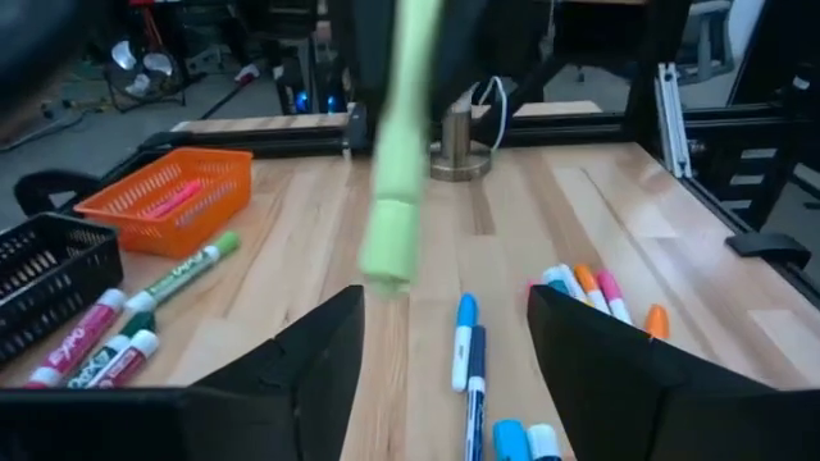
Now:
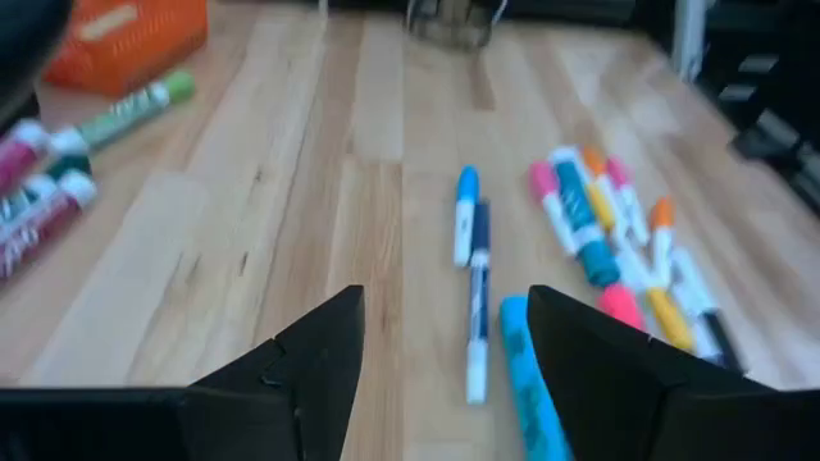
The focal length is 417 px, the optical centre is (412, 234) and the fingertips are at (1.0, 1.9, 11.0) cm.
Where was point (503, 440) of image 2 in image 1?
out of view
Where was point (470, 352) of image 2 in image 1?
out of view
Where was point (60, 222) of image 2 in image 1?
[129, 372]
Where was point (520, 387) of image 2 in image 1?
out of view
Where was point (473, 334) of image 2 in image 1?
[467, 459]
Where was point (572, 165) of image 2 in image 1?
[563, 283]
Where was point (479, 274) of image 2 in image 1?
[474, 399]
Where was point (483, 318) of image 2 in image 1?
[477, 442]
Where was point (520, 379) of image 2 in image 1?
out of view
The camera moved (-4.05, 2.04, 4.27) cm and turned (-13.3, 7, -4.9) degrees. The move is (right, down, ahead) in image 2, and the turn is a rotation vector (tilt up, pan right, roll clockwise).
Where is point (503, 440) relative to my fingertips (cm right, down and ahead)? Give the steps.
In image 1: out of view, so can't triangulate
Depth: about 19.0 cm
Right of the camera = (x - centre x) * depth / focal length = (503 - 412) * 19.0 / 417 = 4.1 cm
Down from the camera = (y - centre y) * depth / focal length = (440 - 234) * 19.0 / 417 = 9.4 cm
From the fingertips = (right, down, depth) - fingertips = (4.1, 9.4, 19.0) - (1.0, 1.9, 11.0) = (3.1, 7.5, 8.0) cm
If I closed now, would that point be between the fingertips? no
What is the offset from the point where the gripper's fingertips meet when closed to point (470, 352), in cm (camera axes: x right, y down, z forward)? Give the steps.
In image 1: out of view, so can't triangulate
Depth: about 21.1 cm
Right of the camera = (x - centre x) * depth / focal length = (470 - 412) * 21.1 / 417 = 2.9 cm
Down from the camera = (y - centre y) * depth / focal length = (352 - 234) * 21.1 / 417 = 6.0 cm
From the fingertips = (right, down, depth) - fingertips = (2.9, 6.0, 21.1) - (1.0, 1.9, 11.0) = (1.9, 4.1, 10.1) cm
If I closed now, would that point be between the fingertips? no
